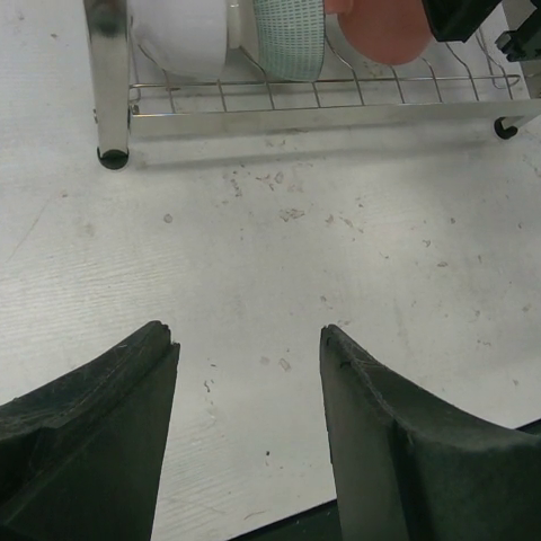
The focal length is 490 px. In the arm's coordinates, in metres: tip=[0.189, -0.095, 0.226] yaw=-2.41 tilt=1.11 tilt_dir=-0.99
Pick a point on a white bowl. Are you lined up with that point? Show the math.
White bowl: at (178, 27)
Where the gripper would land, going straight down: (166, 357)
Offset right in the image ≈ -0.014 m, ignoring height (the point only appears right of the landing spot because of the viewpoint)
Offset up in the image ≈ 0.186 m
Image right, in the arm's axes = (cos(yaw), sin(yaw)) = (cos(-2.41), sin(-2.41)) = (-0.744, -0.668)
Image up, in the arm's axes = (-sin(yaw), cos(yaw)) = (0.668, -0.744)
Move = offset right × image right + offset up × image up = -0.014 × (-0.744, -0.668) + 0.186 × (0.668, -0.744) = (0.135, -0.129) m
Goal = tip + move = (0.189, -0.095) + (0.135, -0.129) = (0.324, -0.224) m
Length of the move = √(0.135² + (-0.129)²) = 0.187 m
Lined up (within 0.02 m)? 0.187 ≥ 0.02, so no
